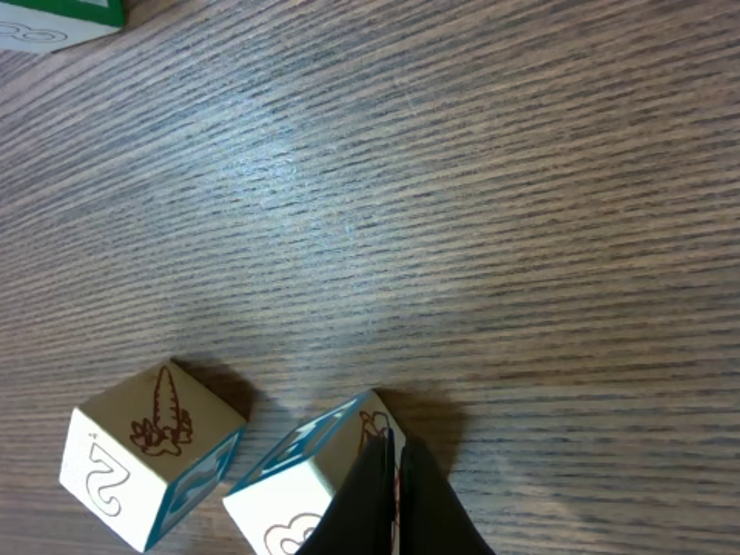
Prompt: depth from camera for the spot at (173, 232)
(in cm)
Response: 13.3

Prompt: Which is closer to the camera if you compare the spot at (543, 450) and the spot at (295, 404)?
Response: spot at (543, 450)

Prompt: Which is nearest the camera out of the spot at (551, 282) and the spot at (90, 424)?
Response: spot at (551, 282)

Prompt: Give me the depth of the spot at (420, 406). (in cm)
Response: 11.5

Prompt: how far away is the spot at (503, 304) from the camera in this shot
(in cm)
Response: 10.0

Prompt: How far off is the spot at (503, 304) from the spot at (551, 282) in cm?
Response: 1.1

